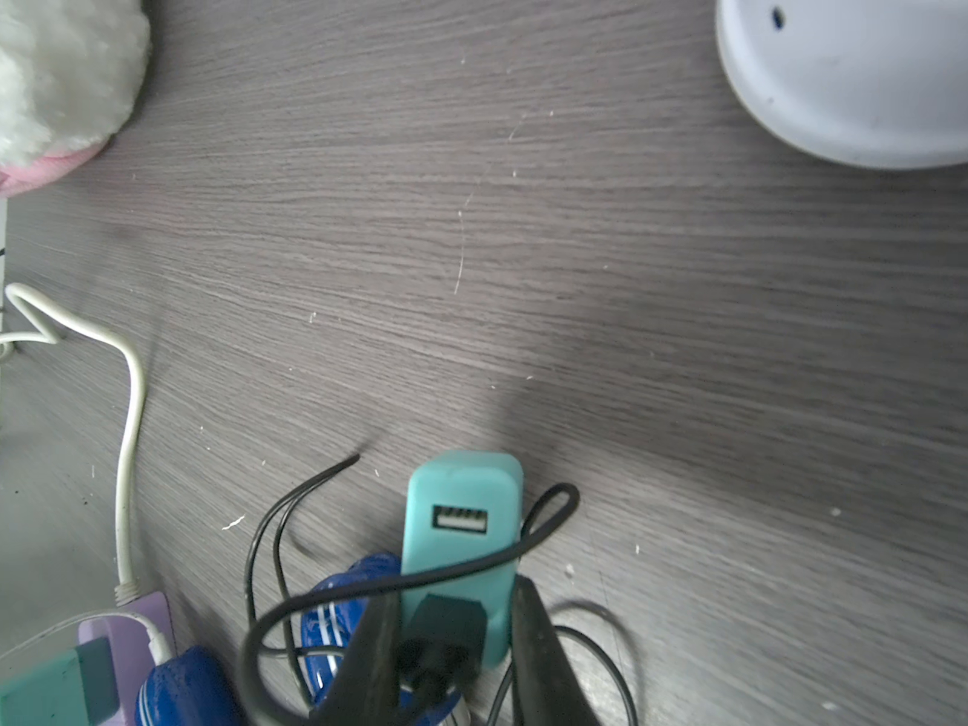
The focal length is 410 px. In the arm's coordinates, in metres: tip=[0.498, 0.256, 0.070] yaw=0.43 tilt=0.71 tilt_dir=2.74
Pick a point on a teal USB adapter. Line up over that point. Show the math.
Teal USB adapter: at (462, 541)
Where the gripper would land: (476, 597)
Gap right in the picture ≈ 0.000 m
Gap up in the picture ≈ 0.013 m
Picture right, in the arm's axes = (cos(yaw), sin(yaw)) = (cos(0.43), sin(0.43)) = (0.909, 0.417)
Picture up, in the arm's axes = (-sin(yaw), cos(yaw)) = (-0.417, 0.909)
Move = gap right × picture right + gap up × picture up = 0.000 × (0.909, 0.417) + 0.013 × (-0.417, 0.909) = (-0.005, 0.012) m
Goal = tip + move = (0.498, 0.256) + (-0.005, 0.012) = (0.493, 0.268) m
Length of the move = √((-0.005)² + 0.012²) = 0.013 m
Already lined up (within 0.02 m)? 0.013 < 0.02, so yes
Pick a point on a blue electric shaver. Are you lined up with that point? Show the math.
Blue electric shaver: at (327, 627)
Where the gripper would land: (476, 597)
Gap right in the picture ≈ -0.078 m
Gap up in the picture ≈ -0.040 m
Picture right, in the arm's axes = (cos(yaw), sin(yaw)) = (cos(0.43), sin(0.43)) = (0.909, 0.417)
Picture up, in the arm's axes = (-sin(yaw), cos(yaw)) = (-0.417, 0.909)
Move = gap right × picture right + gap up × picture up = -0.078 × (0.909, 0.417) + (-0.040) × (-0.417, 0.909) = (-0.054, -0.069) m
Goal = tip + move = (0.498, 0.256) + (-0.054, -0.069) = (0.444, 0.187) m
Length of the move = √((-0.054)² + (-0.069)²) = 0.088 m
Lined up (within 0.02 m)? 0.088 ≥ 0.02, so no
